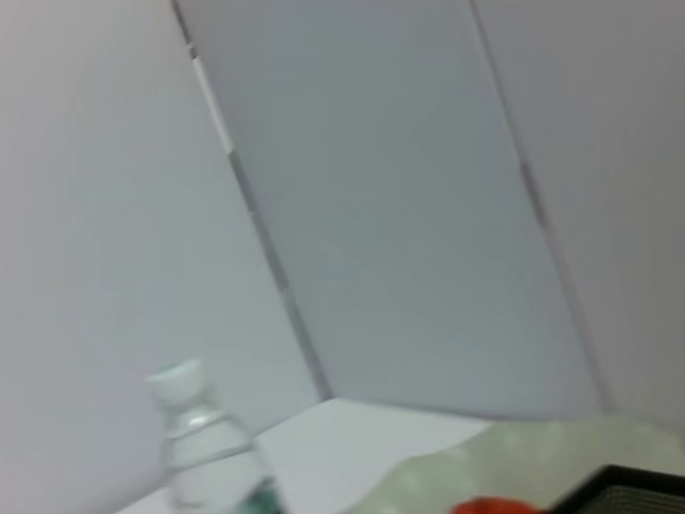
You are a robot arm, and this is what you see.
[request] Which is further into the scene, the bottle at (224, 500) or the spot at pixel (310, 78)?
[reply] the spot at pixel (310, 78)
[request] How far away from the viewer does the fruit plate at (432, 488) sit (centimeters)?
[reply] 56.3cm
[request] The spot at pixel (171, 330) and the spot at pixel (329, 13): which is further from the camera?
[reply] the spot at pixel (171, 330)
